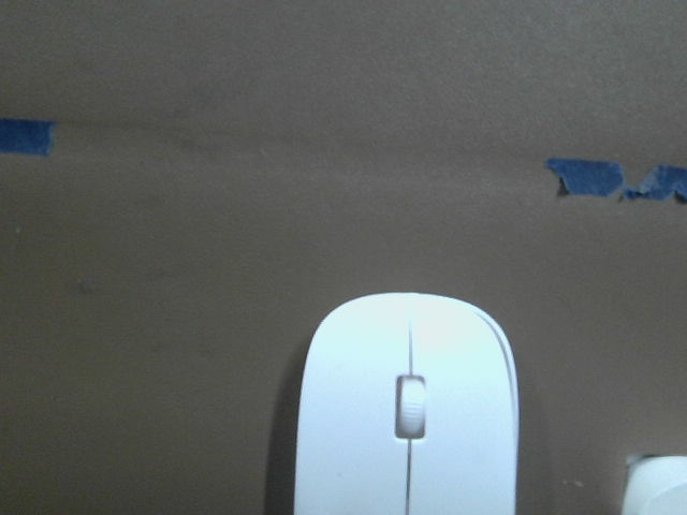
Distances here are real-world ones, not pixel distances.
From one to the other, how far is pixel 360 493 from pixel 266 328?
0.168 feet

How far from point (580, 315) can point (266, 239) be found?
94 mm

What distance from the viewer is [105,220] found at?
0.145 metres

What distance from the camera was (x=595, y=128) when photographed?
0.141 meters

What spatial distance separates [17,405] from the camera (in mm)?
150

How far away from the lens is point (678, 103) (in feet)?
0.458

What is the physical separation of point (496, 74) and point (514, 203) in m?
0.036

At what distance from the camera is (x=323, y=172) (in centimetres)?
14.3

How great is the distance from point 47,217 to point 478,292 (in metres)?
0.127

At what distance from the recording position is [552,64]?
0.139m

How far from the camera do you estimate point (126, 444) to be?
0.150 meters

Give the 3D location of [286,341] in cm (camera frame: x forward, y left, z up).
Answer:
(14.7, 1.7, -2.4)

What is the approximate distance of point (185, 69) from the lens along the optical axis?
0.141 metres

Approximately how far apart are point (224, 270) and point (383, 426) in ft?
0.204

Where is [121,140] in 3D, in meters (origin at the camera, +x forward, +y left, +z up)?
(0.143, 0.064, 0.035)

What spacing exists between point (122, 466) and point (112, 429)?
0.012m

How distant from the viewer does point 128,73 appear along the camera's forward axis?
0.464 feet

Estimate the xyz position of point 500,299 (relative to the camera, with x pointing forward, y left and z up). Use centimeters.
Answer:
(14.5, -4.5, -1.1)
